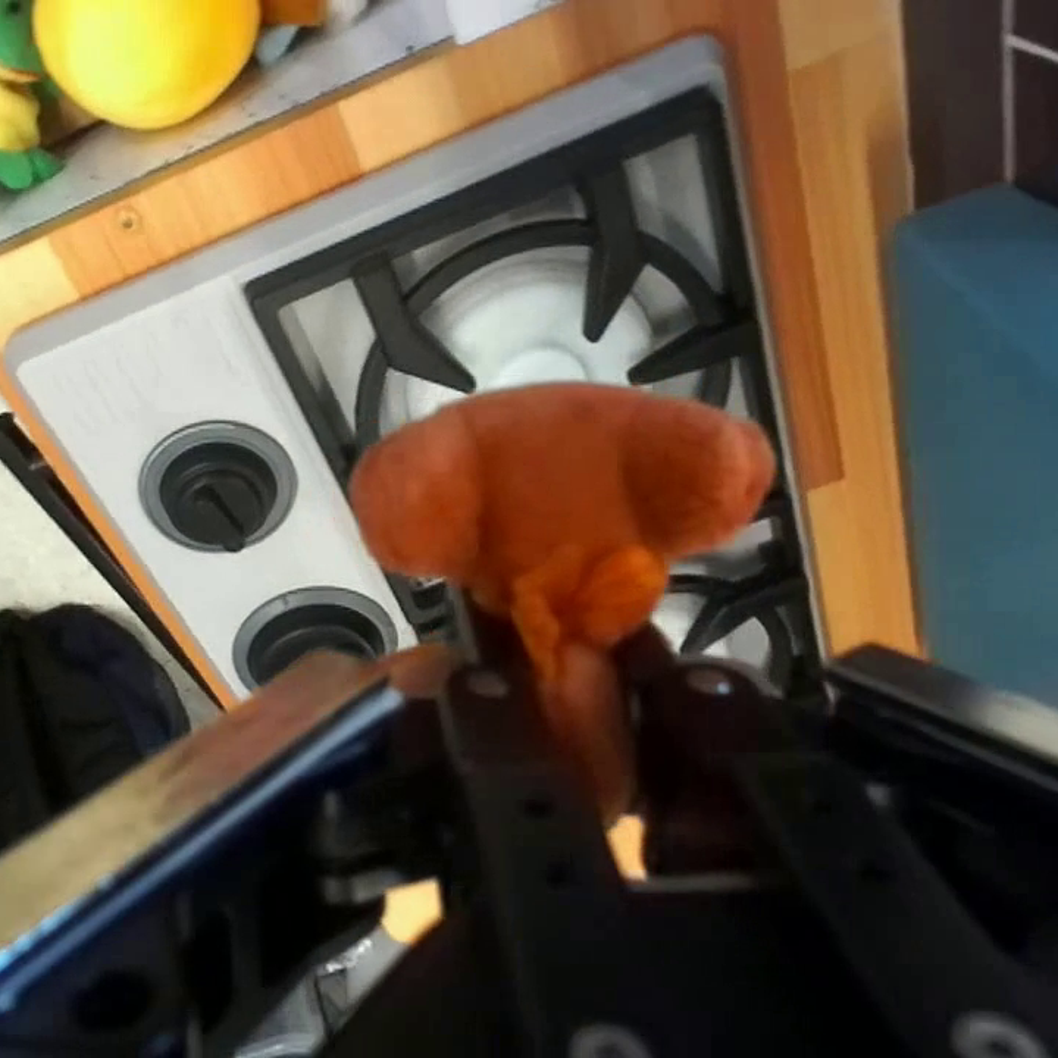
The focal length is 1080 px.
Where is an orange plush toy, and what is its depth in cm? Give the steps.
Position in the image: (535, 497)
Opposite edges: (354, 473), (653, 607)
Apparent size = sqrt((653 - 354)**2 + (607 - 473)**2) = 328 px
Actual size ~ 4.6 cm
Distance from the camera = focal length * actual size / apparent size = 1080 * 4.6 / 328 = 15.1 cm
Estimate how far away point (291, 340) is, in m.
0.314
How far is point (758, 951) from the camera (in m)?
0.087
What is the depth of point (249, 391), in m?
0.323
